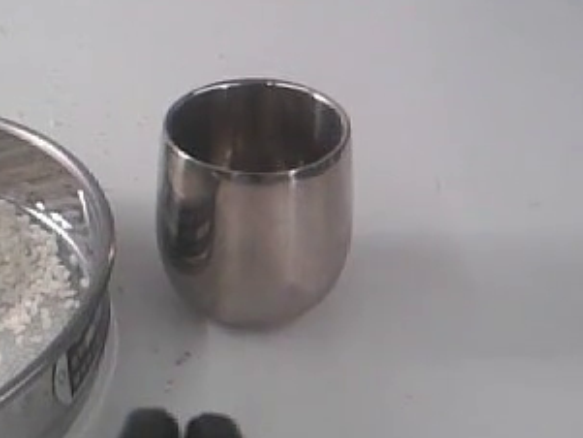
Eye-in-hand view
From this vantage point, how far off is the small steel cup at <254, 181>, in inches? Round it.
Maybe 13in.
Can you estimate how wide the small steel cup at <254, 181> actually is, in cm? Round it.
7cm
